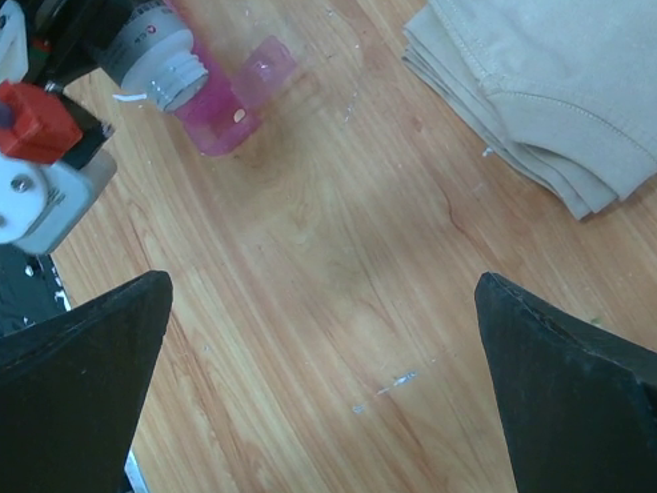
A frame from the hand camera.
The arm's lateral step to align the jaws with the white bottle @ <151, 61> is 9.5 centimetres left.
